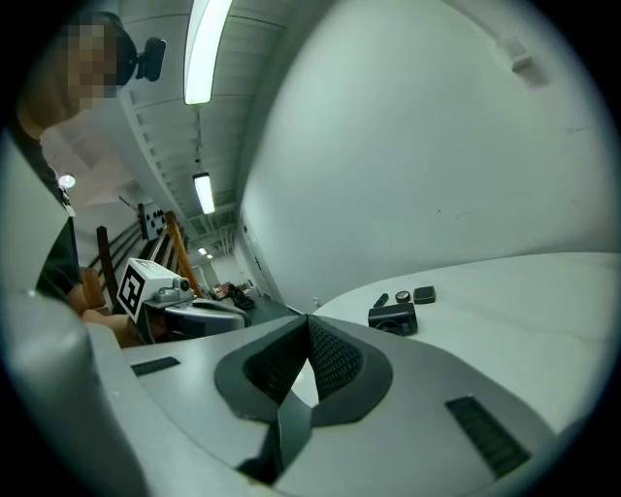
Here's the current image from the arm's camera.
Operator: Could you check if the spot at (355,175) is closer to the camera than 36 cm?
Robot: no
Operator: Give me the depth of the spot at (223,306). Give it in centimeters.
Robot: 19.5 cm
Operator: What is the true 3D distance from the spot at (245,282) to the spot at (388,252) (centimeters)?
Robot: 499.2 cm
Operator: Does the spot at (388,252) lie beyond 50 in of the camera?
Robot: no
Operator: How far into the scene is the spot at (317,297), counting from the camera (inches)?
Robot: 57.6 in
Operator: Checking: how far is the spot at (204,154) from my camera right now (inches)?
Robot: 58.4 in
